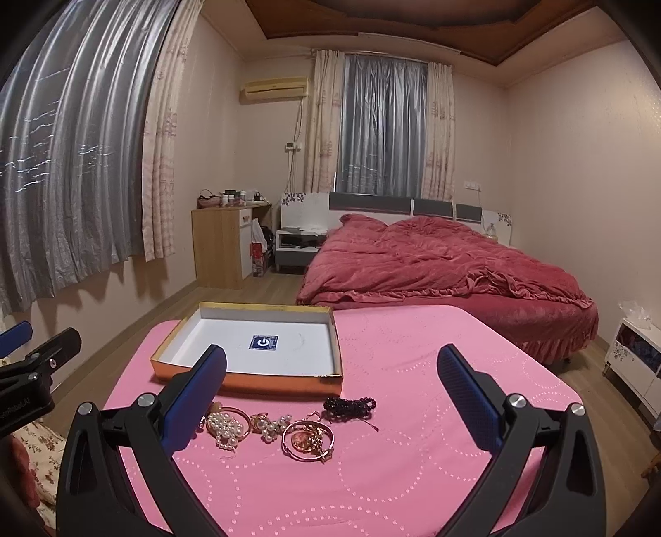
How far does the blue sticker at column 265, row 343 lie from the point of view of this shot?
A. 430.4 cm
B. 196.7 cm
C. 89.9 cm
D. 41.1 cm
D. 41.1 cm
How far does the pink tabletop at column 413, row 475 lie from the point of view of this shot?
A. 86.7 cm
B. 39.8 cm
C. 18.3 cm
C. 18.3 cm
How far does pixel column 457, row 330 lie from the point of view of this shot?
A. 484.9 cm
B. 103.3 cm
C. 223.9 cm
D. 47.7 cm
D. 47.7 cm
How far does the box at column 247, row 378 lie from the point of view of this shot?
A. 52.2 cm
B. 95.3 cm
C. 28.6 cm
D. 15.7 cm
C. 28.6 cm
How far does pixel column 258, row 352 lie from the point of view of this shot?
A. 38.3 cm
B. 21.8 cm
A. 38.3 cm
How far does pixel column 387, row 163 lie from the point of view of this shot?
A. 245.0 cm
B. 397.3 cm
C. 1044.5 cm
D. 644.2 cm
A. 245.0 cm
